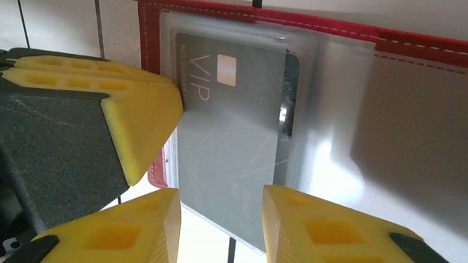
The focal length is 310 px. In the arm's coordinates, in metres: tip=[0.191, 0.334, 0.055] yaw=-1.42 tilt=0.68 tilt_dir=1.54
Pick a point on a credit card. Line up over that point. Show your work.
Credit card: at (230, 123)
Going straight down, the gripper lands at: (276, 153)
Error right in the picture ≈ -0.020 m
Error up in the picture ≈ 0.007 m
Picture right, in the arm's axes = (cos(yaw), sin(yaw)) = (cos(-1.42), sin(-1.42)) = (0.150, -0.989)
Picture up, in the arm's axes = (-sin(yaw), cos(yaw)) = (0.989, 0.150)
Move = error right × picture right + error up × picture up = -0.020 × (0.150, -0.989) + 0.007 × (0.989, 0.150) = (0.004, 0.021) m
Target = tip + move = (0.191, 0.334) + (0.004, 0.021) = (0.195, 0.355) m
Length of the move = √(0.004² + 0.021²) = 0.021 m
Already lined up (within 0.02 m)? 0.021 ≥ 0.02, so no
